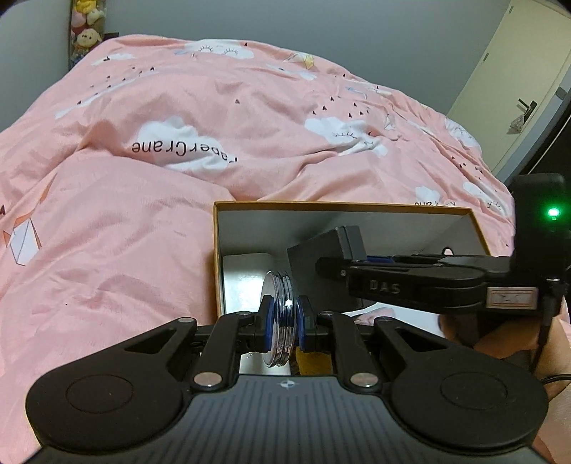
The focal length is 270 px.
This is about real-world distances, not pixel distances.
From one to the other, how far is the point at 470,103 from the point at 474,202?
81.66 inches

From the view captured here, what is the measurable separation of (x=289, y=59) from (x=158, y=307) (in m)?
1.02

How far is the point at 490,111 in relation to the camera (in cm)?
163.1

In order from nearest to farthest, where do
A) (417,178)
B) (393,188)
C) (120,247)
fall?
(120,247), (393,188), (417,178)

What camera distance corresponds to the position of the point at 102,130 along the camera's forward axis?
29.8 cm

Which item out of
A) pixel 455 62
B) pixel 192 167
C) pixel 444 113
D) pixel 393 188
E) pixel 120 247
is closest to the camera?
pixel 120 247

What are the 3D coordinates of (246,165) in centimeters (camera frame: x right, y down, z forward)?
(-6.1, -10.9, 38.8)

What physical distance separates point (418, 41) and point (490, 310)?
7.837ft

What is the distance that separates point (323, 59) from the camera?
93.7 centimetres

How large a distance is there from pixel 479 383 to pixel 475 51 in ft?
9.39

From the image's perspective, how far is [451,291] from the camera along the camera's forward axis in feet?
0.38

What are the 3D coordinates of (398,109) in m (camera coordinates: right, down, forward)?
(0.451, -0.524, 0.922)

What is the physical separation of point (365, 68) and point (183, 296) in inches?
87.77

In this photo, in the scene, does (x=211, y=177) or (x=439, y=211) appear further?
(x=211, y=177)

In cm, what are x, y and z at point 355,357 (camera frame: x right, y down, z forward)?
(2.0, 3.5, 7.0)

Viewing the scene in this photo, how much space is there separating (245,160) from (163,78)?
21.4cm

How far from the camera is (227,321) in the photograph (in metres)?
0.10

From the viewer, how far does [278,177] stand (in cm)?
39.5

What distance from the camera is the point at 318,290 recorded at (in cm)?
23.0

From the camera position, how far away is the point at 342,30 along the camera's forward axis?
1490 mm

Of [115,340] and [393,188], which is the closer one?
[115,340]

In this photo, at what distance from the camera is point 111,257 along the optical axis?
7.84 inches

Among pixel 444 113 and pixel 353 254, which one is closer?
pixel 353 254
